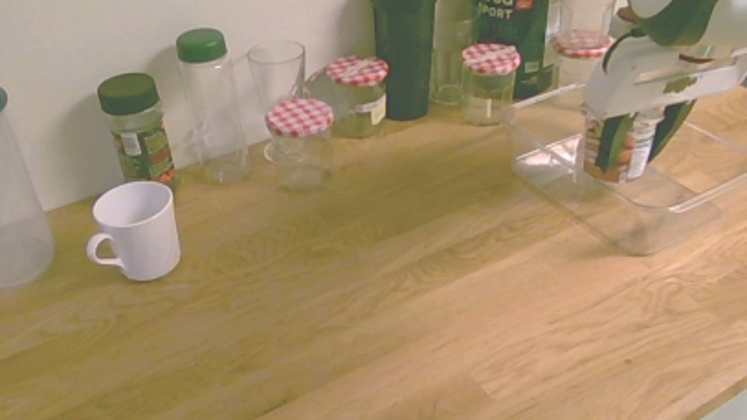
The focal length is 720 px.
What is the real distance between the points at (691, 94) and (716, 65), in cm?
3.7
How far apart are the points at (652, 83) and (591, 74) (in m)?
0.062
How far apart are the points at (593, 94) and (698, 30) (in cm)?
17.0
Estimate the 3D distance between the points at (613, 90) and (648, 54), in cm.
4.5
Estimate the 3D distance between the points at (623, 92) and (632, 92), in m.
0.013
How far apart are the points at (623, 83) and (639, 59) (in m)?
0.027
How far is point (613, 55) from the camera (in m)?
0.693
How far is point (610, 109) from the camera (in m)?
0.727
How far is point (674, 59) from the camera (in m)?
0.711
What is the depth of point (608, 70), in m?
0.702
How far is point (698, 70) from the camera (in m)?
0.743
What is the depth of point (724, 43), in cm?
57.7
